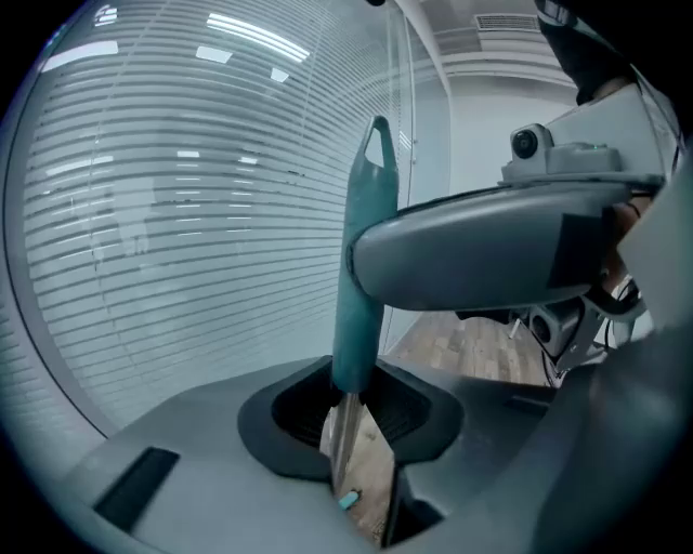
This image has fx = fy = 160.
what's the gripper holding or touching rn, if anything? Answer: It's holding a teal handle with a hole at the top and a metal shaft below.
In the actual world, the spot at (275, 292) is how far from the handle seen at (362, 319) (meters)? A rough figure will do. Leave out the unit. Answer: 0.30
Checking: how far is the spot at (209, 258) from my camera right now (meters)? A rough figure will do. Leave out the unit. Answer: 0.23
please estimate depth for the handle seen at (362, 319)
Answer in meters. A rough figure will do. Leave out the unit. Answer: 0.08
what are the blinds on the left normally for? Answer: Blocking light and giving privacy.
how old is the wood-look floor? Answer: Can't tell from the photo.
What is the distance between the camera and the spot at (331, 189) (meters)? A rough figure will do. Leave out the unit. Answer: 0.38
